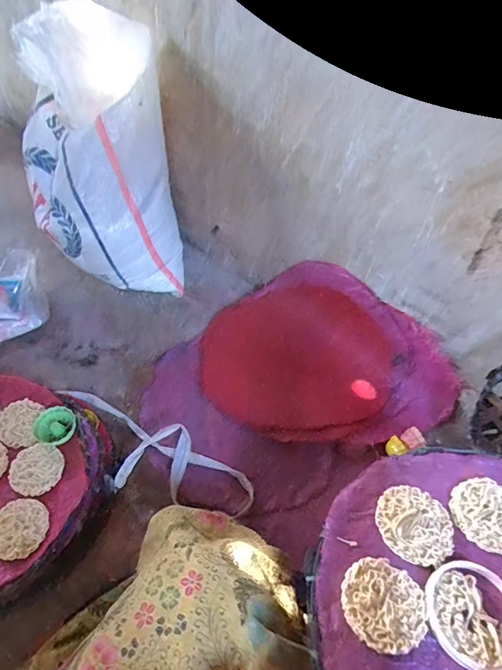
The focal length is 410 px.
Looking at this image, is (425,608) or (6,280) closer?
(425,608)

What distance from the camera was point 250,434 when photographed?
696mm

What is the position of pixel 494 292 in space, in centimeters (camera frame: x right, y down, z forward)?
(34.3, -5.8, 61.1)

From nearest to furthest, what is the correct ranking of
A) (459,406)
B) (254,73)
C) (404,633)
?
(404,633) → (254,73) → (459,406)

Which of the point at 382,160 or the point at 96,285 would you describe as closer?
the point at 382,160

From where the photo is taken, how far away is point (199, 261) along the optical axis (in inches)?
40.35

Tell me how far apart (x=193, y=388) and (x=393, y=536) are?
0.44 m

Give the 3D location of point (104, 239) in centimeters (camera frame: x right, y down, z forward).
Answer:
(-28.5, -18.3, 80.7)

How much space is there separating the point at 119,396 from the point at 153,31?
0.65m

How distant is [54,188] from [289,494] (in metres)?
0.69

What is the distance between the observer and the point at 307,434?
68.8 centimetres

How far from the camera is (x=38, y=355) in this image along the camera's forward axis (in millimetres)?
799

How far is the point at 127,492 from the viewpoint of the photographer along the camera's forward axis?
2.031ft

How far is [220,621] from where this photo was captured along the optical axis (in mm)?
350

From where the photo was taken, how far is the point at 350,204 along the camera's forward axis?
27.18 inches

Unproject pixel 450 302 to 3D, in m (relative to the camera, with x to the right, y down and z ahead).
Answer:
(0.307, -0.048, 0.665)

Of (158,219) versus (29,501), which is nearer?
(29,501)

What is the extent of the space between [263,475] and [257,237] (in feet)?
1.58

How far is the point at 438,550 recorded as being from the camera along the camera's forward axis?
410 mm

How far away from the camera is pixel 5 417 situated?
0.62 metres

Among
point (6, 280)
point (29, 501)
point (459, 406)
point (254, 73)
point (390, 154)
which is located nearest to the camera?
point (29, 501)

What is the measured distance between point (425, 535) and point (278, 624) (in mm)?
171

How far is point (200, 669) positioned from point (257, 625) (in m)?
0.06
